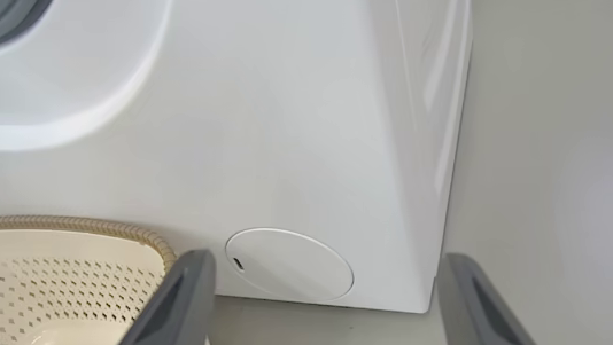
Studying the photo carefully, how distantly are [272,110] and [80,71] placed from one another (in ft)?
0.452

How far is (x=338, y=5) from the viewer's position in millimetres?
269

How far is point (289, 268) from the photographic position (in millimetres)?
465

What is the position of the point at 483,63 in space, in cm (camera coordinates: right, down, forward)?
(22.2, -13.6, 71.0)

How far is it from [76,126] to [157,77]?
102 millimetres

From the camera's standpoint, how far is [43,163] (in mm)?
439

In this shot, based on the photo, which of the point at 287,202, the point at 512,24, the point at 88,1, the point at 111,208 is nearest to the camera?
the point at 88,1

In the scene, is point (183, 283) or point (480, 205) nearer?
point (183, 283)

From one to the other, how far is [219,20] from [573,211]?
0.394 metres

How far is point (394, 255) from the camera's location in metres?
0.414

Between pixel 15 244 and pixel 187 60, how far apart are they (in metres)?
0.317

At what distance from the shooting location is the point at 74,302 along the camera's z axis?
56.8cm

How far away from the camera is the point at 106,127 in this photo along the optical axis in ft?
1.259

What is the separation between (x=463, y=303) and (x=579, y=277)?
1.472 feet

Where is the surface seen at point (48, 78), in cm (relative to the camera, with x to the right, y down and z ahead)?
(-17.6, -6.4, 38.8)

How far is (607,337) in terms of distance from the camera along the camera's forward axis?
44.0 cm

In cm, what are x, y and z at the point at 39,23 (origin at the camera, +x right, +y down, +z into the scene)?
(-16.8, -9.4, 35.5)

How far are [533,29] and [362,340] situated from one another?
477mm

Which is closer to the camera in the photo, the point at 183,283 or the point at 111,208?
the point at 183,283

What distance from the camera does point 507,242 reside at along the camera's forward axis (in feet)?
1.714

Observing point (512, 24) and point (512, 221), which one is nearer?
point (512, 221)

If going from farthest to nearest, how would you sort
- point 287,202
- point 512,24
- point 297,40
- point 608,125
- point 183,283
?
point 512,24 > point 608,125 > point 287,202 > point 297,40 > point 183,283

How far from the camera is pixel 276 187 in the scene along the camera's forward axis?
388mm
